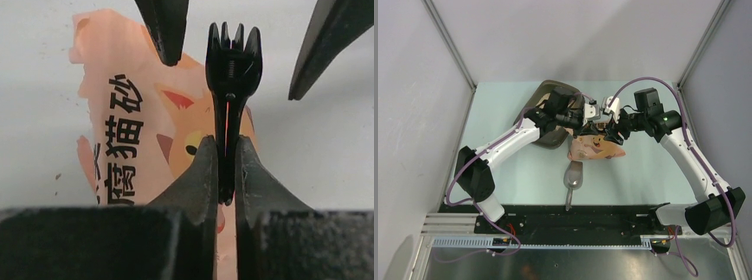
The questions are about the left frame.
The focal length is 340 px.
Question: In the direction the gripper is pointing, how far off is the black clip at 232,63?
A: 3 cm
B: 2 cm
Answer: B: 2 cm

